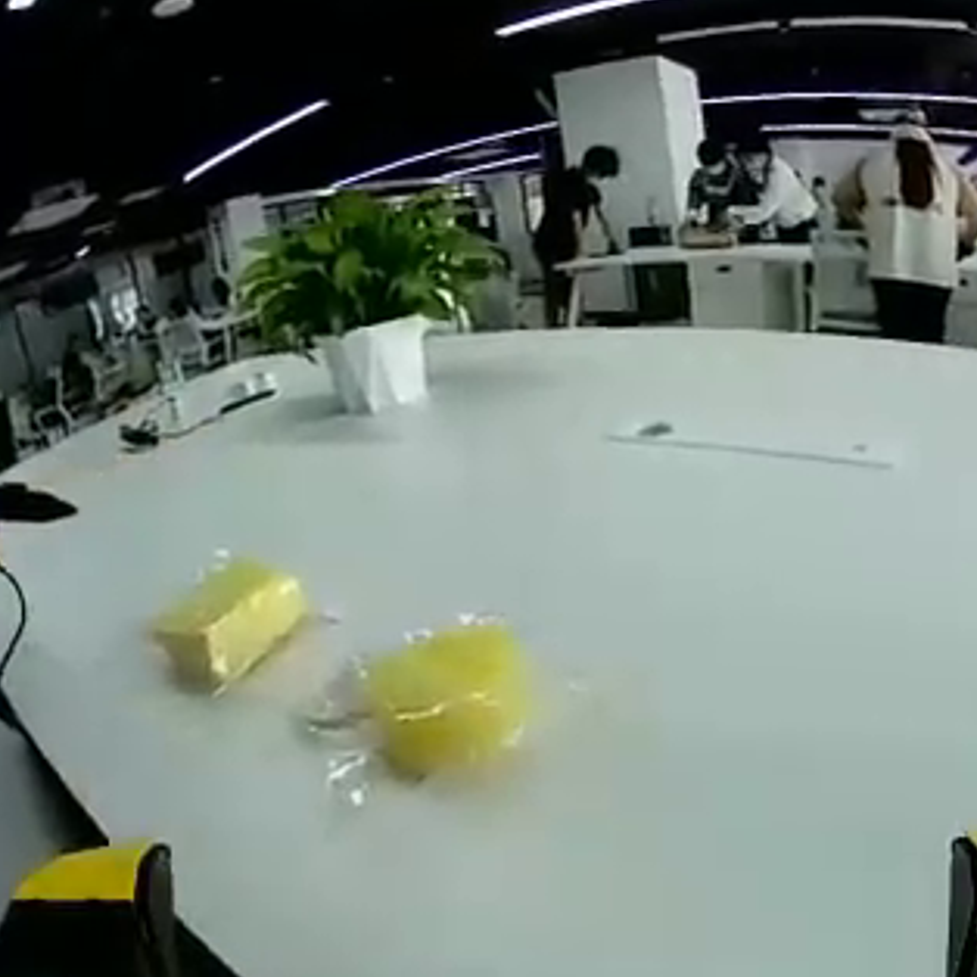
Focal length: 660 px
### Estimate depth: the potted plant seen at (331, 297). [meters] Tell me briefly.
Roughly 0.803 metres.

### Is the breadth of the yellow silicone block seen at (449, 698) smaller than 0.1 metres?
yes

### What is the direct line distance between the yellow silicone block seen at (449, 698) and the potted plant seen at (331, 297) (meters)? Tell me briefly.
That's roughly 0.711 metres.

